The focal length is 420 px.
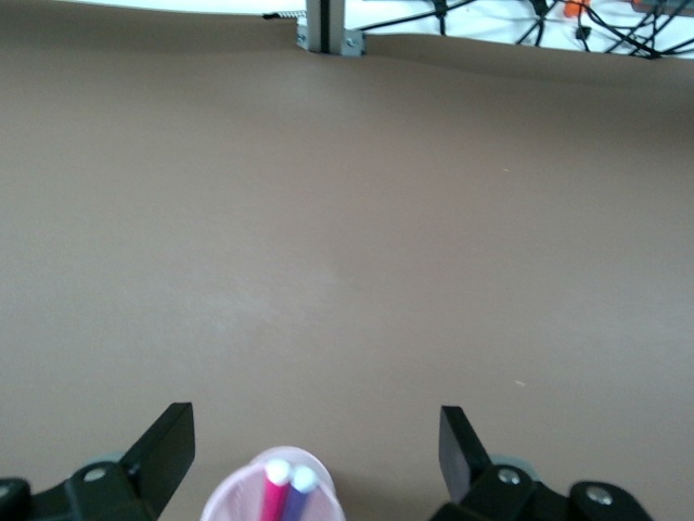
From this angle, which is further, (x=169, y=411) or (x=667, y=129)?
(x=667, y=129)

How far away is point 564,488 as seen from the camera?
362 mm

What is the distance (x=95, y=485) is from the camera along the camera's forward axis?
0.100m

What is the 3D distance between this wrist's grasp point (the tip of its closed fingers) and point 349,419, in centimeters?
22.3

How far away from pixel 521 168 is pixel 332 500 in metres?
0.372

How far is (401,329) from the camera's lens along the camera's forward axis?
39.8 cm

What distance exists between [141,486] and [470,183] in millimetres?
409

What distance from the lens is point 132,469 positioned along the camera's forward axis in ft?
0.368

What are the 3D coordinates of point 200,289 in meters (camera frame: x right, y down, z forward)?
(-0.144, 0.026, 0.402)

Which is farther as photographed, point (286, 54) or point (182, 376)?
point (286, 54)

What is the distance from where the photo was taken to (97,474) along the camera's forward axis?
0.340 ft

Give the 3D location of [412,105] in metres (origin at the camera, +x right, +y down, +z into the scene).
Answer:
(0.071, -0.177, 0.475)

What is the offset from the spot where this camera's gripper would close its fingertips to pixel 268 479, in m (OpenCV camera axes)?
(-0.038, 0.069, 0.084)

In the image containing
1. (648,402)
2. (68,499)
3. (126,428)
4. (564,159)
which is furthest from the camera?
(564,159)

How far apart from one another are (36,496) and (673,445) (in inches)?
18.60

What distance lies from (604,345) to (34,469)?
52.2 cm

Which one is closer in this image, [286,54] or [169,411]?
[169,411]

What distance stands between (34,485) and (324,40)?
20.51 inches

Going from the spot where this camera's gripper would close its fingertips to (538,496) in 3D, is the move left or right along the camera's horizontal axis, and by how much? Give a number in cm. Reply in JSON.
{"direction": "right", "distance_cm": 5.6}

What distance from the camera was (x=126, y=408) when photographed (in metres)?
0.367

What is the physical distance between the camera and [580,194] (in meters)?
0.449

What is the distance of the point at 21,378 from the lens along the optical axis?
14.62 inches

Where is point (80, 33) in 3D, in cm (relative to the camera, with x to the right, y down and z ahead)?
(-31.5, -26.9, 48.8)

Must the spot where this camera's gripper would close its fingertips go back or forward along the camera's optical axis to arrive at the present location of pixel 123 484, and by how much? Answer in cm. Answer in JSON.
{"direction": "back", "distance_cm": 6.1}

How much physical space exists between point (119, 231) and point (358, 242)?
0.783ft

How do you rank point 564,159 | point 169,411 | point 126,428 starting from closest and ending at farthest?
point 169,411
point 126,428
point 564,159

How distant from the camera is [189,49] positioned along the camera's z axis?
0.486 metres
